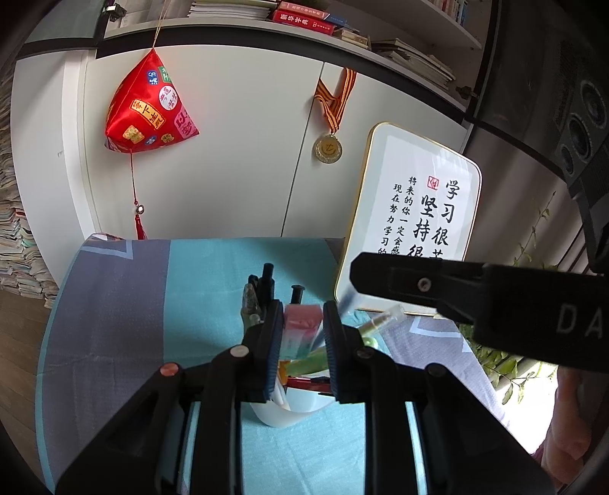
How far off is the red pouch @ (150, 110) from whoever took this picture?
about 25.1cm
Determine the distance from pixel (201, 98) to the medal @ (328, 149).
about 30.1cm
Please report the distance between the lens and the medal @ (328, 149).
about 49.7cm
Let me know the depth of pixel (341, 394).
about 6.7cm
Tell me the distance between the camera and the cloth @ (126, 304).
about 20.9cm
